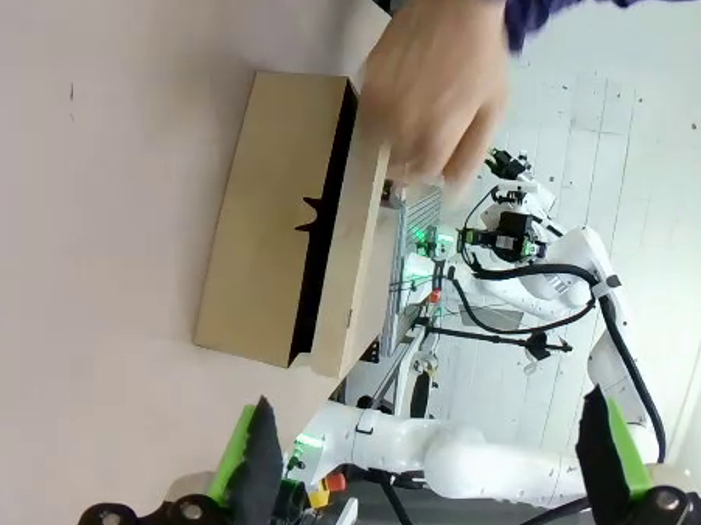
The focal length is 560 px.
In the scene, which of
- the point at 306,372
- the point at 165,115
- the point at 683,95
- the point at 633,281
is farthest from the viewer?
the point at 633,281

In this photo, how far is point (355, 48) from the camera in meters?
0.70

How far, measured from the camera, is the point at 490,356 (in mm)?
3556

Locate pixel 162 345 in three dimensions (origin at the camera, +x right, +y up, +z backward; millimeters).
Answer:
(-140, -62, -401)

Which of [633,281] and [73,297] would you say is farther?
[633,281]

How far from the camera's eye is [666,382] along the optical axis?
10.372 feet

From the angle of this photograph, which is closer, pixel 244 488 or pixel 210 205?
pixel 244 488

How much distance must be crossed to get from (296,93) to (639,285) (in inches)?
126.52

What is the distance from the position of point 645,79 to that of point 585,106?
1.333ft

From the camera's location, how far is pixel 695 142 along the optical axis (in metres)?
2.80

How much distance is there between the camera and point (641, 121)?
288.3cm

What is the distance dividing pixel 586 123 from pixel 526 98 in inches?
15.17

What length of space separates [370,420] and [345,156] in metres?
0.70

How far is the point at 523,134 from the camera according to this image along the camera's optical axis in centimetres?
311.8

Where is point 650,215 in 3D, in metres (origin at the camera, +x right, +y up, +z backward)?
(1.766, 0.270, -2.989)

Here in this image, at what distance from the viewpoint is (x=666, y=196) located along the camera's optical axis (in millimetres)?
2937

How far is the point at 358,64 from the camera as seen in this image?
721mm

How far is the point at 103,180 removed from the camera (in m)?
0.31

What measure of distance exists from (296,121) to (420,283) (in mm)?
1651

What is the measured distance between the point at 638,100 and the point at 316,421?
2795mm

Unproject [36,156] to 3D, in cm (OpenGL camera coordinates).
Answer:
(-16.4, 5.3, -25.7)

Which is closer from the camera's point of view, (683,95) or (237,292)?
(237,292)

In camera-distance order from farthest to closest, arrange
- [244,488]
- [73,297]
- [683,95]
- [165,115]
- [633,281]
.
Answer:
[633,281]
[683,95]
[165,115]
[73,297]
[244,488]
